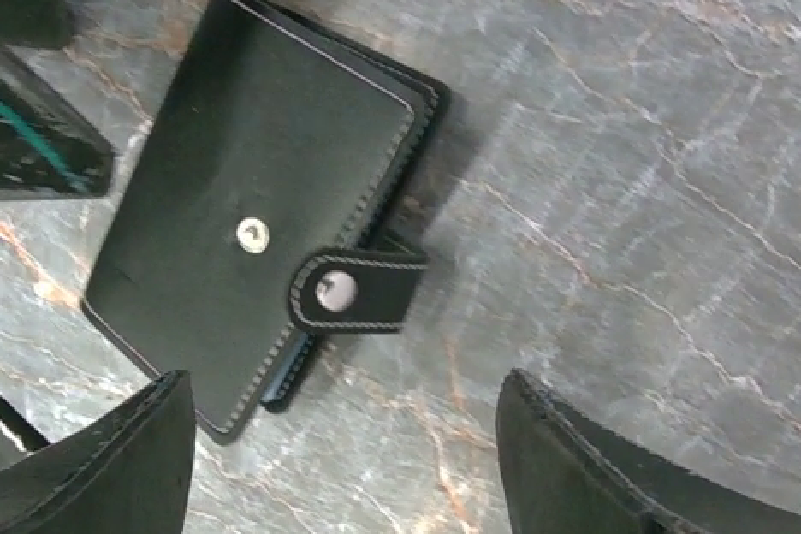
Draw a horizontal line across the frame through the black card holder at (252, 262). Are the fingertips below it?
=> Yes.
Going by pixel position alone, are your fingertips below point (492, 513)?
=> No.
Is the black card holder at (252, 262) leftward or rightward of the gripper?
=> Left.
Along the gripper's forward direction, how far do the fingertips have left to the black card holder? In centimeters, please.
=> 4.9 cm.
